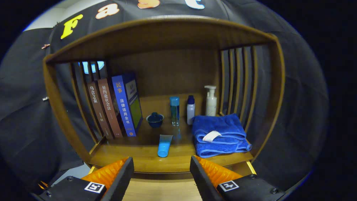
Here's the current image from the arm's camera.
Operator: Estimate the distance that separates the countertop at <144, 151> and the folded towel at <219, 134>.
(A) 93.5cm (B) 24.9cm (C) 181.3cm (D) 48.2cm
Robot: B
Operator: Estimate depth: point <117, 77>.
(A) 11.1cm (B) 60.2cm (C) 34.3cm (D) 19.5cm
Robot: C
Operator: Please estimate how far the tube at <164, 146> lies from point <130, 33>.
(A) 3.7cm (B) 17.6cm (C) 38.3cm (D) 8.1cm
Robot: C
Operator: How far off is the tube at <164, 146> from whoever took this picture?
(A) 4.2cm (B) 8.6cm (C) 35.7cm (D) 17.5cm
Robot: C
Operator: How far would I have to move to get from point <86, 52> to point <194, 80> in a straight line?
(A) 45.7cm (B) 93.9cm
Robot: A
